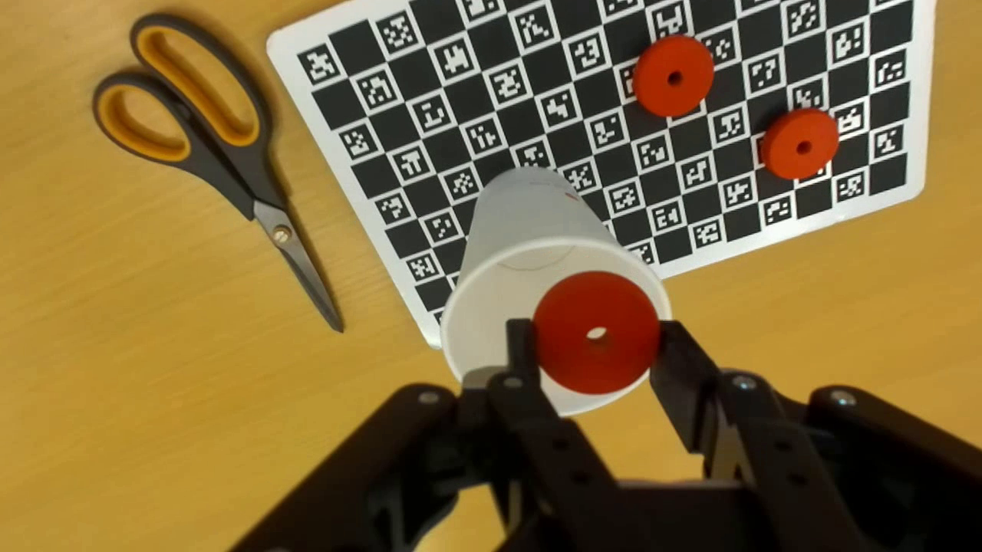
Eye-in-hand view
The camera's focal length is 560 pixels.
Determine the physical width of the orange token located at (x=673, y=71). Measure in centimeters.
3.7 centimeters
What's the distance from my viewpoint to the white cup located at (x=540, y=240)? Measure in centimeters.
16.8 centimeters
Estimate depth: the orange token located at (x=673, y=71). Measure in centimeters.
26.3 centimeters
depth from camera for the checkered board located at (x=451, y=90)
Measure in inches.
10.7 inches
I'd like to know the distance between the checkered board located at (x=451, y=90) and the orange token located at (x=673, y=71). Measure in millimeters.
105 millimeters
